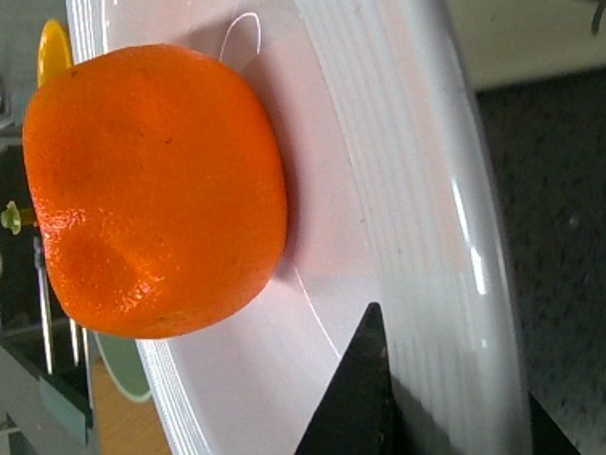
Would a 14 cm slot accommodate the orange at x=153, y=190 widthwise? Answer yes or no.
Yes.
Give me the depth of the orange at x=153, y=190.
5.5 in from the camera.
